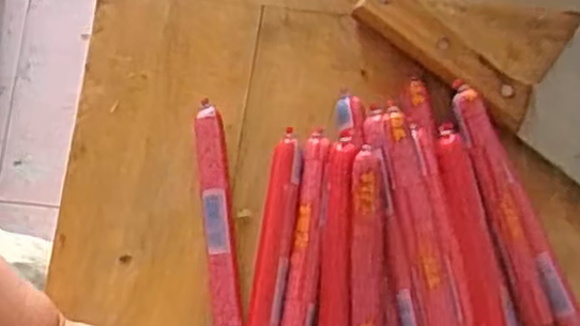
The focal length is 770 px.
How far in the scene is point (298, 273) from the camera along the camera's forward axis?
41.4cm

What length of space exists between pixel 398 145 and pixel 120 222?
160 mm

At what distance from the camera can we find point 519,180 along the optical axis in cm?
44.1

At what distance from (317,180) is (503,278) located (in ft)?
0.38

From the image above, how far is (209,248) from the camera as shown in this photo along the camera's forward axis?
0.41 meters

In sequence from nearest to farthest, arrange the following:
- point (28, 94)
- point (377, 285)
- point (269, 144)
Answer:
point (377, 285)
point (269, 144)
point (28, 94)

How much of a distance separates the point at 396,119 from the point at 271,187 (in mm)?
79

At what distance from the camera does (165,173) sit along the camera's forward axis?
440 mm

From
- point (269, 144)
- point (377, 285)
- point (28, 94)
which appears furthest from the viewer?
point (28, 94)

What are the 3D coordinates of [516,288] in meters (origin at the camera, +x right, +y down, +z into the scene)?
(0.123, 0.068, 0.426)

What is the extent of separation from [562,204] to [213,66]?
0.22 meters

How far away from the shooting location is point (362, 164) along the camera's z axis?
0.41m

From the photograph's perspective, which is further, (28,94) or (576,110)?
(28,94)

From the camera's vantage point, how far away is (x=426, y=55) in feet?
1.46

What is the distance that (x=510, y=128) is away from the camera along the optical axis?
17.51 inches

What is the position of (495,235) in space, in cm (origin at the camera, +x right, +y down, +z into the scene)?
(11.2, 4.0, 42.7)

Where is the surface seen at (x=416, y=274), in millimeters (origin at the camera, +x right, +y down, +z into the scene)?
(65, 57, 399)

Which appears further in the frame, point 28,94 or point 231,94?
point 28,94

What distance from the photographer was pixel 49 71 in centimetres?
135.7

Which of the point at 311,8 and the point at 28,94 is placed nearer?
the point at 311,8

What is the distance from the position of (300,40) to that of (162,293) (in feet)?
0.55

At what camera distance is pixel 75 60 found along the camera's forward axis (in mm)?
1371

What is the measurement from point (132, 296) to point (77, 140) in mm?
94
